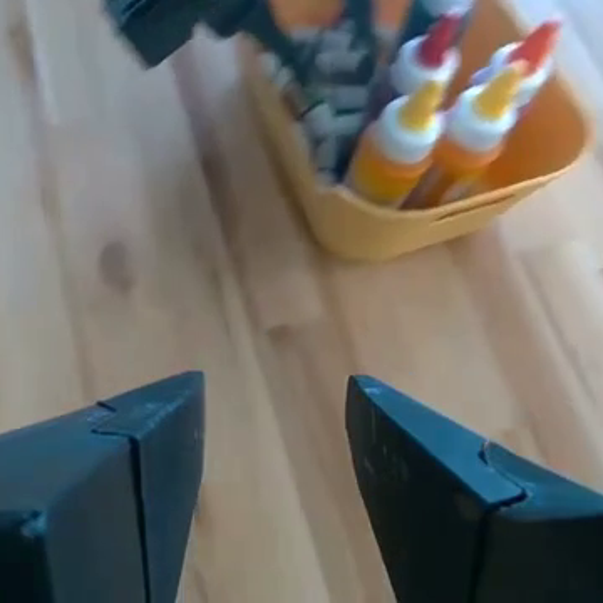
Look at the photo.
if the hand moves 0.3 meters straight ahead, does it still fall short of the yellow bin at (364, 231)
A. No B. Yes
A. No
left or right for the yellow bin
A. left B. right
B. right
